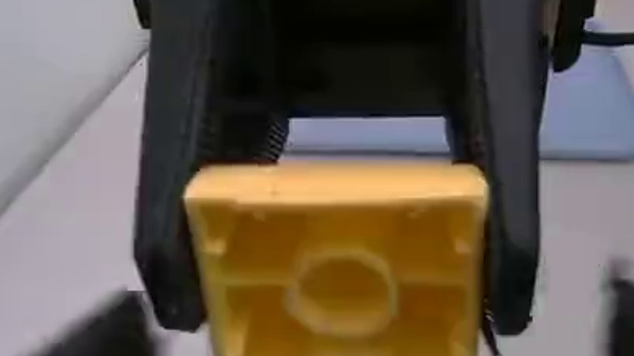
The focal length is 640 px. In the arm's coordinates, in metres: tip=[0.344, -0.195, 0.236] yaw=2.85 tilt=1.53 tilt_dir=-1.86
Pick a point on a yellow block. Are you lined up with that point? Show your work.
Yellow block: pixel (339, 332)
Where the gripper would land if it went straight down: below the picture
Error right in the picture ≈ -0.003 m
Error up in the picture ≈ -0.018 m (measured in the arm's xy plane; from this camera angle, the point appears above the landing spot)
Picture right, in the arm's axes = (cos(yaw), sin(yaw)) = (cos(2.85), sin(2.85)) = (-0.958, 0.287)
Picture up, in the arm's axes = (-sin(yaw), cos(yaw)) = (-0.287, -0.958)
Move = error right · picture right + error up · picture up = -0.003 · (-0.958, 0.287) + (-0.018) · (-0.287, -0.958) = (0.008, 0.016) m
New position = tip + move = (0.344, -0.195) + (0.008, 0.016) = (0.352, -0.179) m
Distance to move = √(0.008² + 0.016²) = 0.018 m
Lined up (within 0.02 m)? 0.018 < 0.02, so yes
